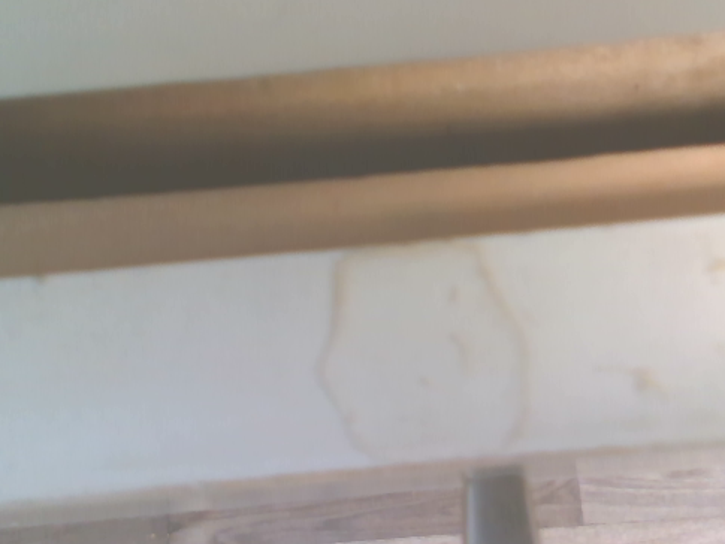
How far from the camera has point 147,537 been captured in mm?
893

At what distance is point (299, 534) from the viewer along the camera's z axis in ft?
2.90

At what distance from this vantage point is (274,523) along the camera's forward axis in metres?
0.89

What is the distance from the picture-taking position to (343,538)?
878mm

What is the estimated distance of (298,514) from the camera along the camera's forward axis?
2.909 ft

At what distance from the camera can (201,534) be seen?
35.03 inches

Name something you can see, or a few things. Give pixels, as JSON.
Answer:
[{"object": "white panel", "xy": [208, 378]}, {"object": "blurred handle", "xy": [501, 537]}]
